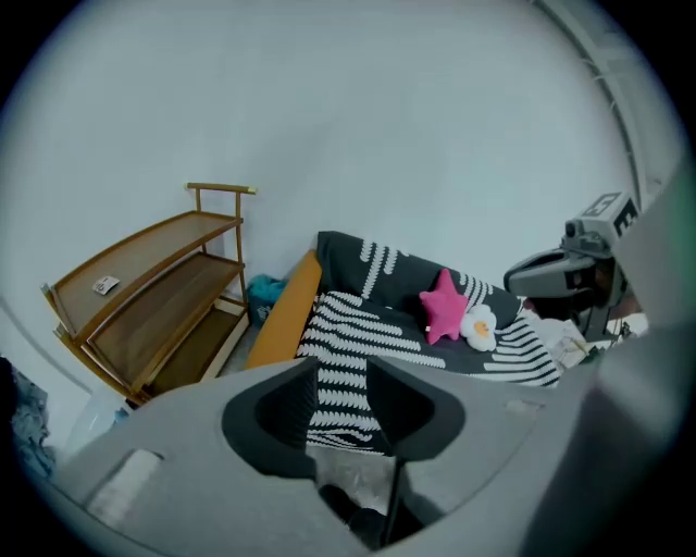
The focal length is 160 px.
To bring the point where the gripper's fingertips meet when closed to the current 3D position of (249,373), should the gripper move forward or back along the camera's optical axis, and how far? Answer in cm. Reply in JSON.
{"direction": "back", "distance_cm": 3.2}

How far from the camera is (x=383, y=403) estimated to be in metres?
0.088

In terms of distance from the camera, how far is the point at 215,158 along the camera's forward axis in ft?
1.817

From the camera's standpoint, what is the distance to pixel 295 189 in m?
0.656

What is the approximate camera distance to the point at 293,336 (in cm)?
47.8

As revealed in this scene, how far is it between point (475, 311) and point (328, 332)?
0.937 metres

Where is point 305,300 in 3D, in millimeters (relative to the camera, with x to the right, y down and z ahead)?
(-157, 91, 605)

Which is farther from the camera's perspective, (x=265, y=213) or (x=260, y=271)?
(x=260, y=271)

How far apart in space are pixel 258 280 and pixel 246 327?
0.323m

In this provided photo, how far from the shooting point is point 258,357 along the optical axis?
14.63 inches

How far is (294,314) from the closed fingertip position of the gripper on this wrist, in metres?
0.464

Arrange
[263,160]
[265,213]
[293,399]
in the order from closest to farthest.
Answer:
[293,399]
[263,160]
[265,213]

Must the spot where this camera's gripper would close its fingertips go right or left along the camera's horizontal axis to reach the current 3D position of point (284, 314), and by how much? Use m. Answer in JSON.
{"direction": "left", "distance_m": 0.208}

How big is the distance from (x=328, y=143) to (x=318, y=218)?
0.323 meters

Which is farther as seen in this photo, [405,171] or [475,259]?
[475,259]

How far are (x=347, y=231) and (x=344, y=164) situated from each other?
0.291 m

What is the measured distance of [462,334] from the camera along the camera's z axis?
83.4cm

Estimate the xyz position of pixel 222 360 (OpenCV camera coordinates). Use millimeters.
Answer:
(-660, 447, 695)

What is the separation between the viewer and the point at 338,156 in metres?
0.576

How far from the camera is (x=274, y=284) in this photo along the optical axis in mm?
965

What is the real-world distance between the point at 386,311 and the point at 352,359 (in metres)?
0.368

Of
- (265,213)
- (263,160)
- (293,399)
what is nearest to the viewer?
(293,399)

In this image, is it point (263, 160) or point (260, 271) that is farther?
point (260, 271)

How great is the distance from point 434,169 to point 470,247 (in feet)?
1.512

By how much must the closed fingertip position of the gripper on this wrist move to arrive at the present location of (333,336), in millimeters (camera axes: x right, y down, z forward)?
(-62, 190, 532)

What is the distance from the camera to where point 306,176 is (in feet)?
2.054

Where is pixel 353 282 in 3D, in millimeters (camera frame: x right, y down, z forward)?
(38, 29, 861)
